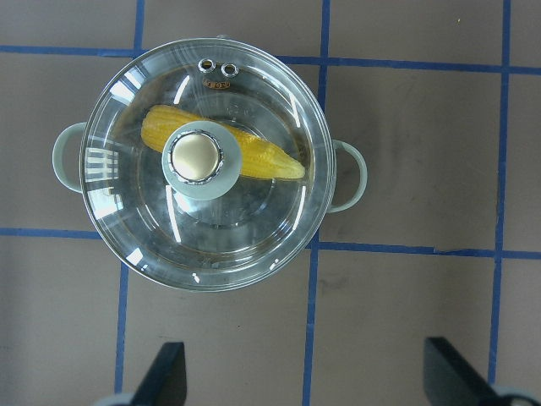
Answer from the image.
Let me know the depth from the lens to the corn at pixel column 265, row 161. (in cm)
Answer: About 41.8 centimeters
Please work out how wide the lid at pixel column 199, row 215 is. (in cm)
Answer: About 24.5 centimeters
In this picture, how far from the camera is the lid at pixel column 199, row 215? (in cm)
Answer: About 46.1 centimeters
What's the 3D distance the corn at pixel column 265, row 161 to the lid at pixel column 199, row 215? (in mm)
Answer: About 108 millimeters
